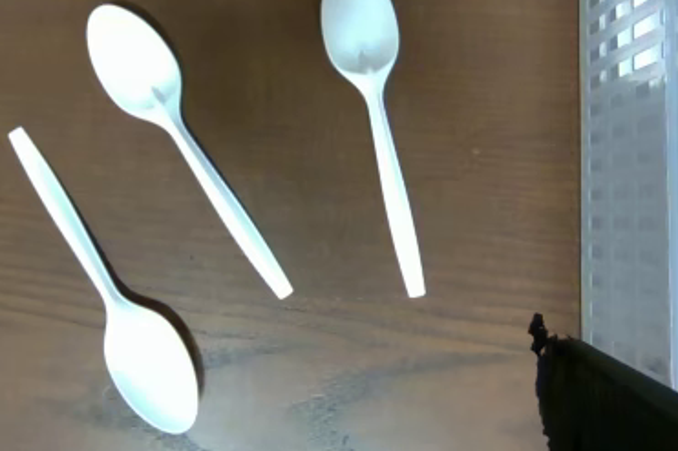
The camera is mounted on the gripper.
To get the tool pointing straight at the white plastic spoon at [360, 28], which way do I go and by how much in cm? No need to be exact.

Right by 5 cm; up by 0 cm

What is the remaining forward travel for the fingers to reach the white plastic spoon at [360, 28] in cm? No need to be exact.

Approximately 22 cm

